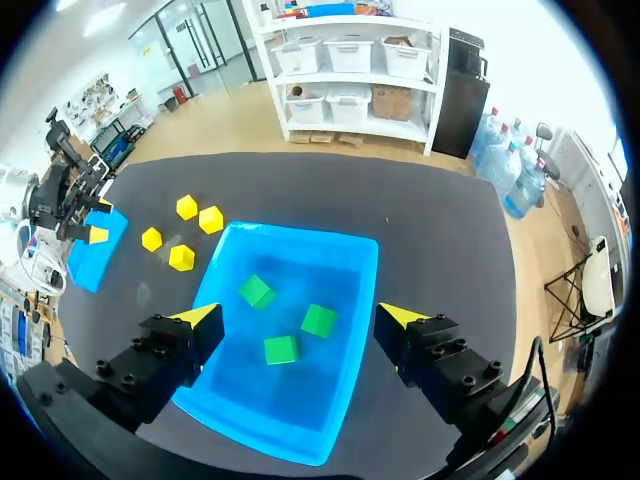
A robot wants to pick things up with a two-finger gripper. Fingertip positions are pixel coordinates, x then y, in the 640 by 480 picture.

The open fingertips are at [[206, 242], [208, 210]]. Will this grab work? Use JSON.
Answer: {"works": true}

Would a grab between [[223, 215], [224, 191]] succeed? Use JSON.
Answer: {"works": false, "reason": "finger_hits_object"}

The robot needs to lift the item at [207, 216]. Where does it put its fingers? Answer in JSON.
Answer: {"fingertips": [[202, 244], [224, 203]]}

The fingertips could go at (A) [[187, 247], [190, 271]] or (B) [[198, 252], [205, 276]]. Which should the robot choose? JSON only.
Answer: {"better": "A", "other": "misses"}

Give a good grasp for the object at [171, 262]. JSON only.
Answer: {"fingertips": [[183, 279], [185, 244]]}

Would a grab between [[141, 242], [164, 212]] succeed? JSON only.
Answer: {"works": false, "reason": "misses"}

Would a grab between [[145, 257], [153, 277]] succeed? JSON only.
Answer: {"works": false, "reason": "misses"}

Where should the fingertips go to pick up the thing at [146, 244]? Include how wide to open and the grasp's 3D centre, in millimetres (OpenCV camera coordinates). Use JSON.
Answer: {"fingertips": [[147, 254], [162, 229]], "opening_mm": 62, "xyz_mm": [-301, 16, 338]}

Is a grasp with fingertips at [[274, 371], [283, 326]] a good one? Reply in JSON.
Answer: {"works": true}

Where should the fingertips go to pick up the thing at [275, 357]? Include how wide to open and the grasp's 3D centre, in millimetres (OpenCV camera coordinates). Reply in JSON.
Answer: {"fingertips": [[280, 327], [291, 372]], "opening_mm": 56, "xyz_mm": [-25, 134, 216]}

